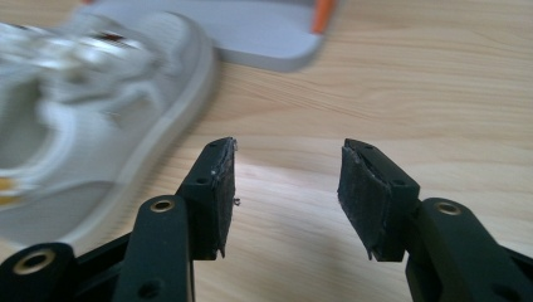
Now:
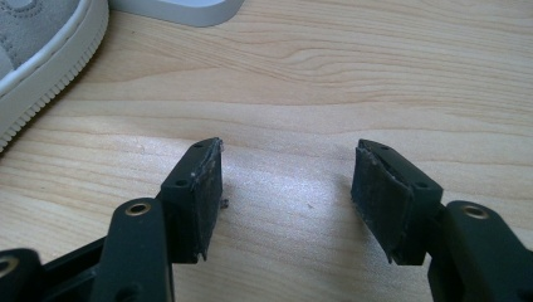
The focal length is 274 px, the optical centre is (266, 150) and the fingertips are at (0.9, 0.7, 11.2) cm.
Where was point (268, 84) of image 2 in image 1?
[346, 121]
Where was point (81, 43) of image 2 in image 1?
[202, 92]
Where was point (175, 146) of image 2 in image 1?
[274, 173]
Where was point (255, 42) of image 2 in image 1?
[334, 84]
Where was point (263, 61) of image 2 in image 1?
[341, 100]
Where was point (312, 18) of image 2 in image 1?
[382, 60]
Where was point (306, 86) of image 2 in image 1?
[379, 122]
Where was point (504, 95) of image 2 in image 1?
out of view
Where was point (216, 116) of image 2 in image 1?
[304, 148]
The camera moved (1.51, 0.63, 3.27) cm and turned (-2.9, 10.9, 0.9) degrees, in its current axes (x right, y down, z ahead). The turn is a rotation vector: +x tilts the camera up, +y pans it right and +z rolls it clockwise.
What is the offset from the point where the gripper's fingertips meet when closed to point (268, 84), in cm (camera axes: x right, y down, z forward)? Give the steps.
In image 1: (346, 121)
Lens distortion: small
With the camera's turn undone = (346, 121) rotated by (2.9, -10.9, -0.9) degrees = (292, 107)
Disparity in x = 292 - 268 = 24 px
Pixels from centre = 292 - 266 = 26 px
Depth = (focal length * move right - pixels from centre * move ahead) / disparity = (274 * 1.51 - 26 * 3.27) / 24 = (413.74 - 85.02) / 24 = 328.72 / 24 = 13.7 cm
Right of the camera = (x - centre x) * depth / focal length = (268 - 266) * 13.7 / 274 = 0.1 cm
Down from the camera = (y - centre y) * depth / focal length = (84 - 150) * 13.7 / 274 = -3.3 cm
From the fingertips = (right, down, depth) - fingertips = (0.1, -3.3, 13.7) - (0.9, 0.7, 11.2) = (-0.8, -4.0, 2.5) cm
Would the fingertips close on that exact spot? no
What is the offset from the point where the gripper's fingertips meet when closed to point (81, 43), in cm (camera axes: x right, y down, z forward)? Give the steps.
In image 1: (202, 92)
Lens distortion: small
With the camera's turn undone = (202, 92) rotated by (2.9, -10.9, -0.9) degrees = (141, 74)
Disparity in x = 141 - 81 = 60 px
Pixels from centre = 141 - 266 = -125 px
Depth = (focal length * move right - pixels from centre * move ahead) / disparity = (274 * 1.51 - (-125) * 3.27) / 60 = (413.74 - (-408.75)) / 60 = 822.49 / 60 = 13.7 cm
Right of the camera = (x - centre x) * depth / focal length = (81 - 266) * 13.7 / 274 = -9.2 cm
Down from the camera = (y - centre y) * depth / focal length = (43 - 150) * 13.7 / 274 = -5.3 cm
From the fingertips = (right, down, depth) - fingertips = (-9.2, -5.3, 13.7) - (0.9, 0.7, 11.2) = (-10.1, -6.0, 2.5) cm
Would the fingertips close on that exact spot? no
